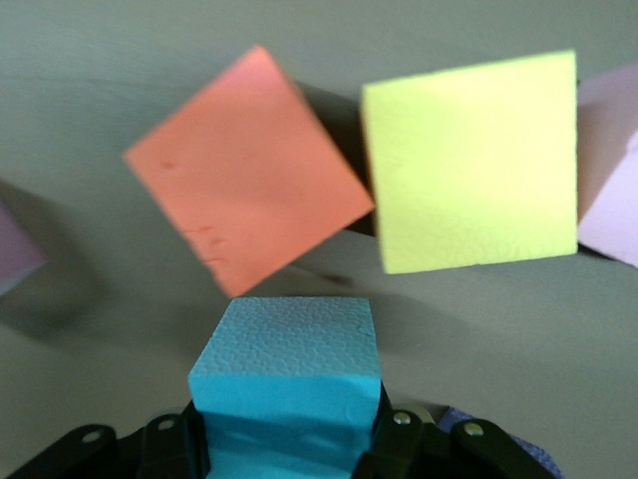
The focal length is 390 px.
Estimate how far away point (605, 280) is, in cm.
17.7
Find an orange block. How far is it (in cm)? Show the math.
Position in the image: (244, 170)
Opposite edges: (192, 98), (306, 251)
Apparent span = sqrt((306 - 192)^2 + (251 - 98)^2) = 191 px
Physical span: about 6.0 cm
Distance from the camera = focal length * physical span / apparent span = 390 * 6.0 / 191 = 12.3 cm
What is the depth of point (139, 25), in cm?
17.4
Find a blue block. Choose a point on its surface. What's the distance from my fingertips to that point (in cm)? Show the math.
Where the fingertips would meet: pixel (296, 381), depth: about 16.4 cm
Blue block: pixel (284, 379), depth: about 12.5 cm
Ahead = object depth - fingertip depth = 12.5 - 16.4 = -3.9 cm
Right of the fingertips: about -0.1 cm
Down from the fingertips: about -1.5 cm
Straight-line distance = sqrt(ahead^2 + right^2 + down^2) = sqrt((-3.9)^2 + (-0.1)^2 + (-1.5)^2) = 4.2 cm
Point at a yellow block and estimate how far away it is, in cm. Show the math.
Position in the image: (473, 144)
Opposite edges: (373, 177), (575, 151)
Apparent span = sqrt((575 - 373)^2 + (177 - 151)^2) = 204 px
Physical span: about 5.7 cm
Distance from the camera = focal length * physical span / apparent span = 390 * 5.7 / 204 = 10.9 cm
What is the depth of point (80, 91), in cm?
18.3
